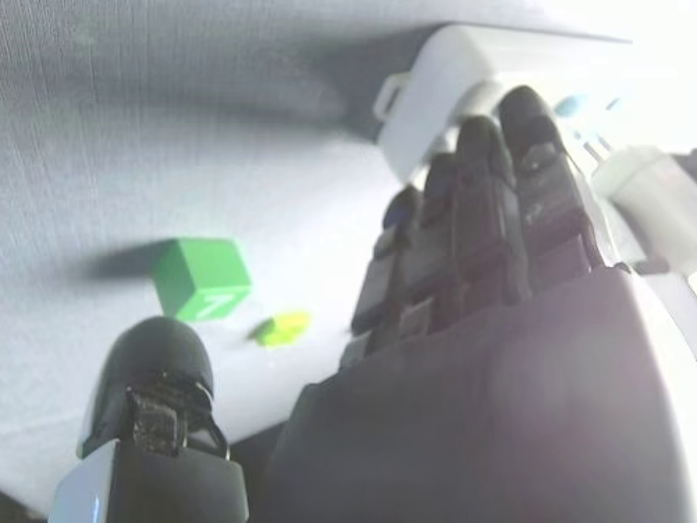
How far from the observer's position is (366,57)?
19.5cm

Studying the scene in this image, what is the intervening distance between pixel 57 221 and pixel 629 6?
1.000ft

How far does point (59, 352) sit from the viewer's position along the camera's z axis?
0.997 feet

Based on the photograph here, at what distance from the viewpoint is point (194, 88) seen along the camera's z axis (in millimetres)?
175

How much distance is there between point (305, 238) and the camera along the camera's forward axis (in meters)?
0.307

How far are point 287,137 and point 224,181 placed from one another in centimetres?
3.7

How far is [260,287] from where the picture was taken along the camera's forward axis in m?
0.342

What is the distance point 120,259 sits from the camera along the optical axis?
0.246 meters

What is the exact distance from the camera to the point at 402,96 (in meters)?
0.214

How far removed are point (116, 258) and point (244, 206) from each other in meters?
0.067

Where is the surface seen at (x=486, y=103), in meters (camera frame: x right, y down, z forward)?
(0.059, -0.068, 0.192)

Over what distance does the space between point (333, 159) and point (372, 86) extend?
0.154 feet

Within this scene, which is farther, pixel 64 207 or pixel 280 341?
pixel 280 341

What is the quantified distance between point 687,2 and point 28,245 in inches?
14.72

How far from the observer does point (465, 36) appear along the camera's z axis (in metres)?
0.195

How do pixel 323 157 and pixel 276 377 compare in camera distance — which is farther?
pixel 276 377

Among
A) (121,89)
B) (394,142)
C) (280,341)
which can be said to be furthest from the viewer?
(280,341)

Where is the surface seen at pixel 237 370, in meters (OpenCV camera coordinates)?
(-0.112, 0.111, 0.483)

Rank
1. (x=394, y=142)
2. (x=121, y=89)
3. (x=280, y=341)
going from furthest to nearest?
(x=280, y=341)
(x=394, y=142)
(x=121, y=89)

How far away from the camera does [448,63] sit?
193 mm

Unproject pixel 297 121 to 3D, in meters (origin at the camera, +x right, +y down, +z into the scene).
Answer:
(-0.023, -0.064, 0.212)

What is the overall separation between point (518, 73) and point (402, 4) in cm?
5.6

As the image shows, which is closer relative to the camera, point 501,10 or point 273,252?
point 501,10
